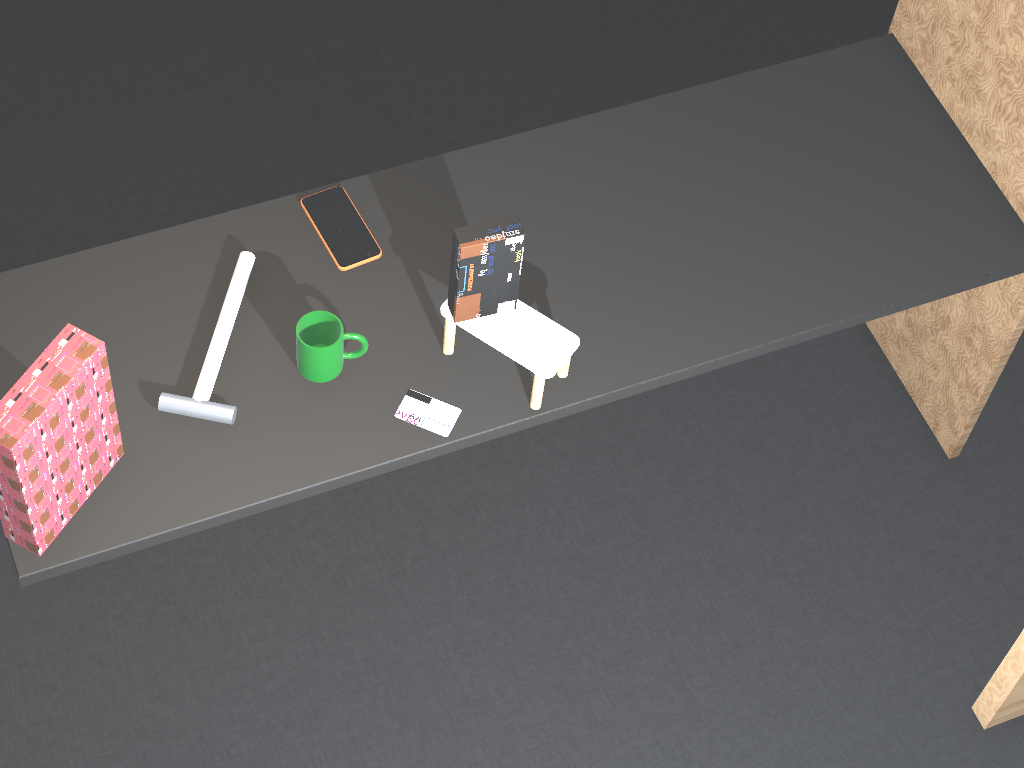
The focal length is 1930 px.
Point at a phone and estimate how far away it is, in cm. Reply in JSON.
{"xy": [341, 228], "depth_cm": 301.6}
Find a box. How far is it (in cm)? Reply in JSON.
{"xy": [485, 268], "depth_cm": 273.1}
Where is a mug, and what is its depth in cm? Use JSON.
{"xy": [323, 346], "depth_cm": 289.6}
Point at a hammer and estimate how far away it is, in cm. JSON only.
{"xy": [214, 356], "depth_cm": 284.5}
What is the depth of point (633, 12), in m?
4.18
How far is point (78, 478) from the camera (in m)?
2.67
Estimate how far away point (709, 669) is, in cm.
333.0
